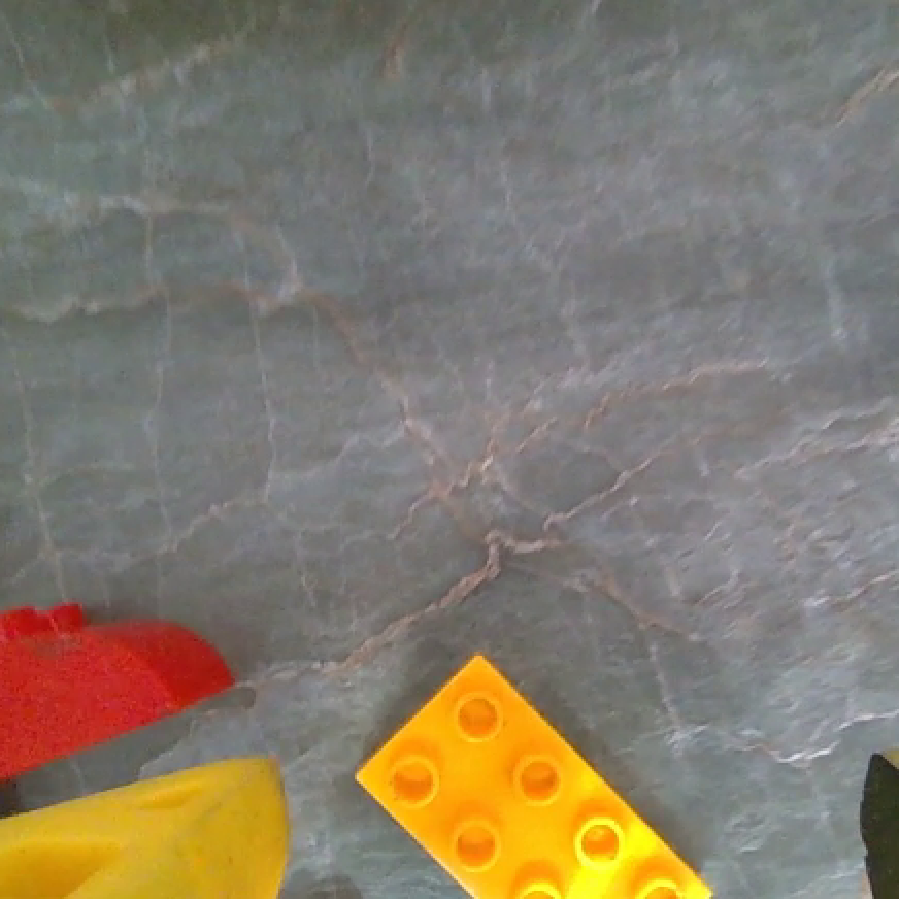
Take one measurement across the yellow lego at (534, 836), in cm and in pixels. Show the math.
Actual size ≈ 3.1 cm
Endpoints: (474, 896), (598, 775)
Apparent size = sqrt((598 - 474)^2 + (896 - 775)^2) = 173 px
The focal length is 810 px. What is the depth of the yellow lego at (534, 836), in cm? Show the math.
Distance from the camera = focal length * actual size / apparent size = 810 * 3.1 / 173 = 14.5 cm
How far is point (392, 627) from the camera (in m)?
0.159
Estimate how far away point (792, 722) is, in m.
0.166
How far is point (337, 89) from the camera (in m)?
0.168
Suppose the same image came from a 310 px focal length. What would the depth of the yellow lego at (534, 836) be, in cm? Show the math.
Distance from the camera = focal length * actual size / apparent size = 310 * 3.1 / 173 = 5.6 cm
